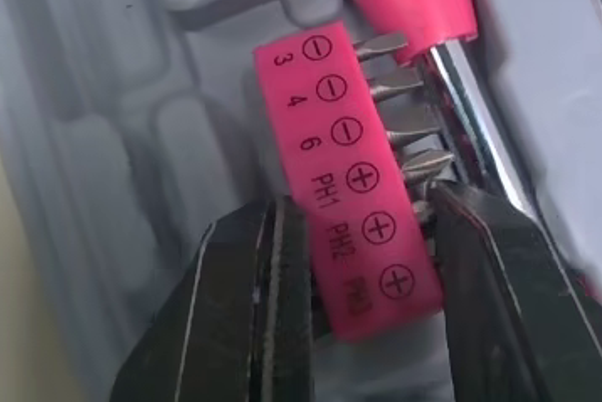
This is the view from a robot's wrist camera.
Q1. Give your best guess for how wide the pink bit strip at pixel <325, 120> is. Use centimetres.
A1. 1.6

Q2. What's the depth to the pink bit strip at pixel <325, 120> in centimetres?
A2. 9.8

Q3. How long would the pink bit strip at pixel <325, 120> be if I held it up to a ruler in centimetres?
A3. 4.4

